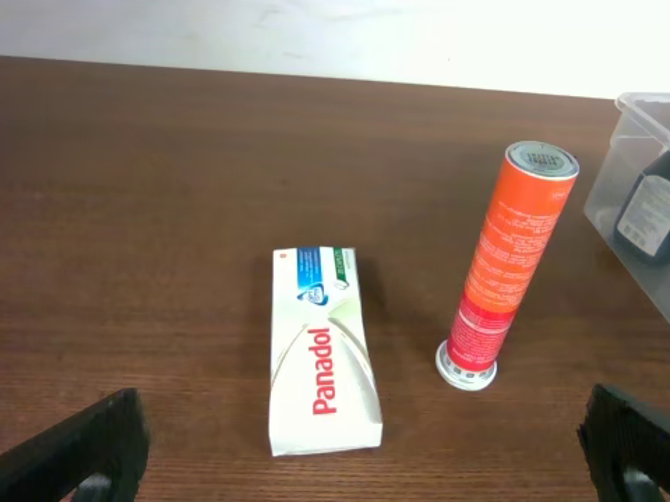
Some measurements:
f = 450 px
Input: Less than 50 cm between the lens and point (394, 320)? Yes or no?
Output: yes
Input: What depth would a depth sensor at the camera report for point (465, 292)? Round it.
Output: Estimated at 21 cm.
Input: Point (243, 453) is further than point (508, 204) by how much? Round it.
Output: The gap is 5 cm.
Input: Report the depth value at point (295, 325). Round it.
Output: Approximately 24 cm.
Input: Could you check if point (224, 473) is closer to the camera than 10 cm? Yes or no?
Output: no
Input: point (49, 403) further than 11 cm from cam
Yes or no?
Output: yes
